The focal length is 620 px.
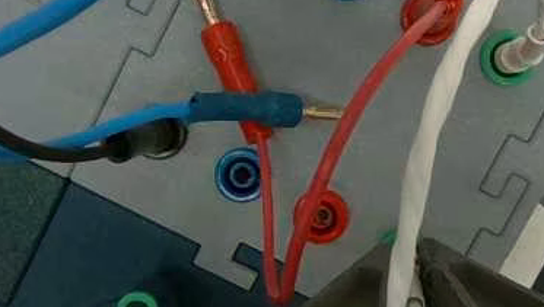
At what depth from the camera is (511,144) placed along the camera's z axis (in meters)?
0.150

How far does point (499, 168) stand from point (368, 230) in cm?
3.7

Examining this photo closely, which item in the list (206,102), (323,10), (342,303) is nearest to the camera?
(342,303)

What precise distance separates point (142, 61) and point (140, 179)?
2.9 cm

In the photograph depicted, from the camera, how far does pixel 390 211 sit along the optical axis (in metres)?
0.156

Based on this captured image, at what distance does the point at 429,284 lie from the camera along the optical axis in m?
0.116

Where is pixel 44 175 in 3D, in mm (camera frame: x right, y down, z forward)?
(-56, 5, 164)

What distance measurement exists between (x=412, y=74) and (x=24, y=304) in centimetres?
11.5

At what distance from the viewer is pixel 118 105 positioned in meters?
0.160

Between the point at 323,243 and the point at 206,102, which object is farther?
the point at 323,243

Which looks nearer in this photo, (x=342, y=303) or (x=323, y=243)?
(x=342, y=303)

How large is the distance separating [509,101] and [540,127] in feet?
0.034

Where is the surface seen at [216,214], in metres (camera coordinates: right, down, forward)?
(-0.013, 0.016, 0.161)

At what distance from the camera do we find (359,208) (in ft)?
0.513

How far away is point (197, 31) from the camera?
0.512 feet

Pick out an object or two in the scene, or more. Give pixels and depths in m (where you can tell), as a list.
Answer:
- white wire [423,136]
- loose blue-wire plug [245,109]
- loose red plug [222,41]: 0.148 m
- green socket [512,53]

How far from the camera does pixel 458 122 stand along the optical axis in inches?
5.96

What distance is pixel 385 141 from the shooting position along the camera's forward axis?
0.154 metres
